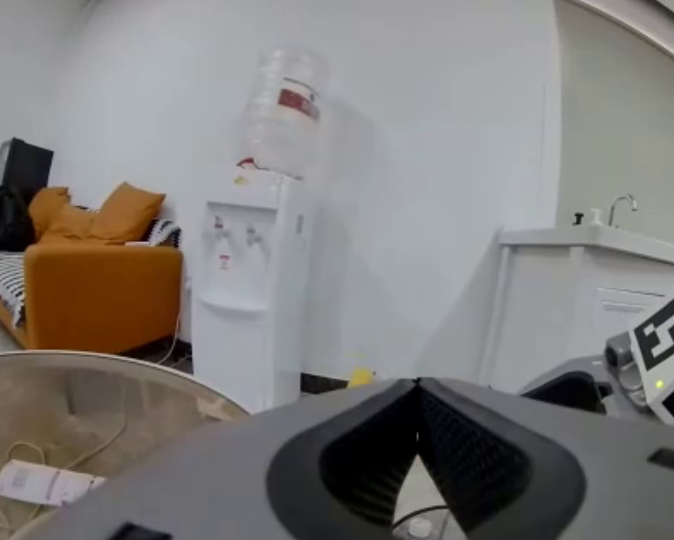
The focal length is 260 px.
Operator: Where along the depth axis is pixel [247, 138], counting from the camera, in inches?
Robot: 32.4
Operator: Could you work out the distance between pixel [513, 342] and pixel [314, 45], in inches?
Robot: 60.7
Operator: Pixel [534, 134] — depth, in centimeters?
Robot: 80.7
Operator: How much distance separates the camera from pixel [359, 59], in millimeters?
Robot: 965
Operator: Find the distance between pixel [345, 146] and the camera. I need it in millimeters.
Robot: 1007
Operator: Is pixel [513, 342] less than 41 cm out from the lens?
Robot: No
